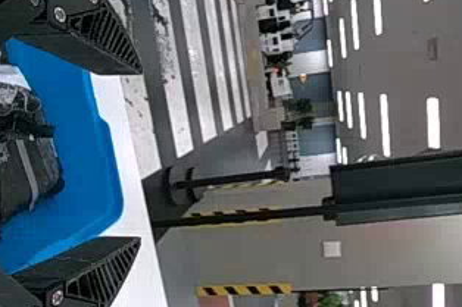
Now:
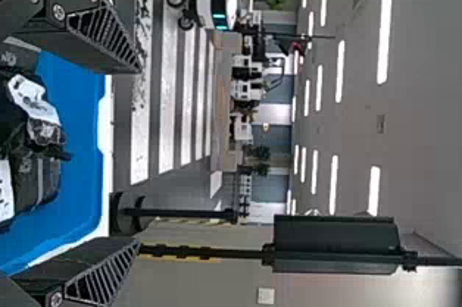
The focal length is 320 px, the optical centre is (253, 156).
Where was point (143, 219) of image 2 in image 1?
[196, 190]
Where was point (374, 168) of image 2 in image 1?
[431, 99]
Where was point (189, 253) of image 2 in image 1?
[245, 218]
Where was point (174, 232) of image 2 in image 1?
[229, 198]
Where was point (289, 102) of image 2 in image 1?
[323, 47]
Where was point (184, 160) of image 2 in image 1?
[226, 125]
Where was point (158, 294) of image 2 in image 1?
[224, 259]
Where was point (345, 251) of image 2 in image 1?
[415, 195]
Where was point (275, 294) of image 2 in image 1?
[342, 246]
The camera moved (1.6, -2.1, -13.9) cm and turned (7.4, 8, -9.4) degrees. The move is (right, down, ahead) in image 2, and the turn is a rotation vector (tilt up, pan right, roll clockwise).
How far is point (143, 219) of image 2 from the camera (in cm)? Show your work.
Match in image 1: (196, 190)
Lens distortion: small
With the camera's turn undone = (196, 190) rotated by (-7.4, -8, 9.4) degrees = (138, 220)
Disparity in x = 138 - 143 = -5 px, too small to triangulate
Estimated depth ≈ 295.7 cm
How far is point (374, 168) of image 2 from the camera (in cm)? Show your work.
Match in image 1: (431, 99)
Lens distortion: small
With the camera's turn undone = (431, 99) rotated by (-7.4, -8, 9.4) degrees = (378, 167)
Disparity in x = 378 - 374 = 4 px, too small to triangulate
Estimated depth ≈ 453.0 cm
